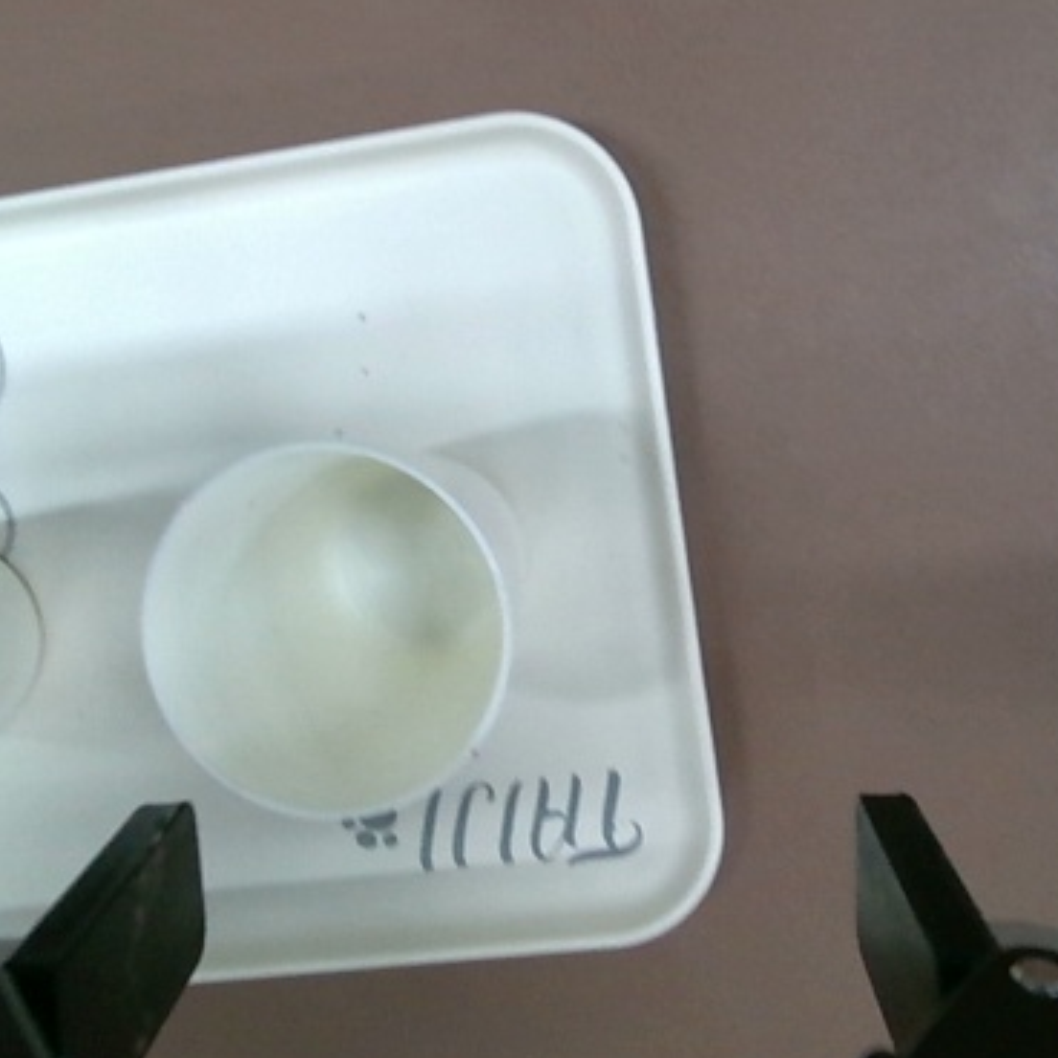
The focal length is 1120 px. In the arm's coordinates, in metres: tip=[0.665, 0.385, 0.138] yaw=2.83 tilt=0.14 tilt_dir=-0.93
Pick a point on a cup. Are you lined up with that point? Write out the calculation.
Cup: at (329, 582)
Spot straight below the gripper: (617, 617)
Error right in the picture ≈ -0.079 m
Error up in the picture ≈ 0.010 m
Picture right, in the arm's axes = (cos(yaw), sin(yaw)) = (cos(2.83), sin(2.83)) = (-0.952, 0.307)
Picture up, in the arm's axes = (-sin(yaw), cos(yaw)) = (-0.307, -0.952)
Move = error right * picture right + error up * picture up = -0.079 * (-0.952, 0.307) + 0.010 * (-0.307, -0.952) = (0.072, -0.034) m
New position = tip + move = (0.665, 0.385) + (0.072, -0.034) = (0.737, 0.351) m
Length of the move = sqrt(0.072^2 + (-0.034)^2) = 0.080 m
Lined up (within 0.02 m)? 0.080 >= 0.02, so no
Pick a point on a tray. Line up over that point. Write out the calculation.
Tray: at (432, 286)
Spot straight below the gripper: (617, 617)
Error right in the picture ≈ -0.048 m
Error up in the picture ≈ 0.090 m
Picture right, in the arm's axes = (cos(yaw), sin(yaw)) = (cos(2.83), sin(2.83)) = (-0.952, 0.307)
Picture up, in the arm's axes = (-sin(yaw), cos(yaw)) = (-0.307, -0.952)
Move = error right * picture right + error up * picture up = -0.048 * (-0.952, 0.307) + 0.090 * (-0.307, -0.952) = (0.018, -0.100) m
New position = tip + move = (0.665, 0.385) + (0.018, -0.100) = (0.683, 0.285) m
Length of the move = sqrt(0.018^2 + (-0.100)^2) = 0.102 m
Lined up to begin with (within 0.02 m)? 0.102 >= 0.02, so no
